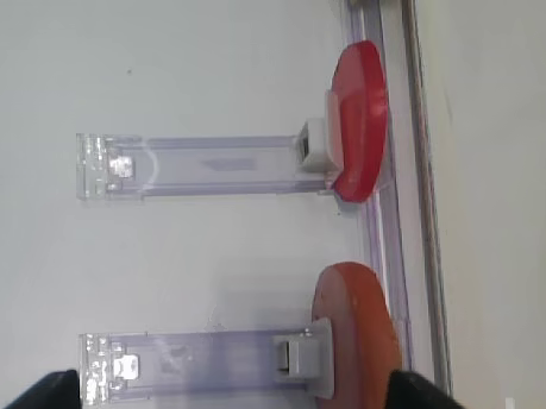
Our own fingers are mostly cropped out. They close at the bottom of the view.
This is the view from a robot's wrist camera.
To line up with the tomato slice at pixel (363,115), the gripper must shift right.
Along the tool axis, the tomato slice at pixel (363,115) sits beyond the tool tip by 18.4 cm.
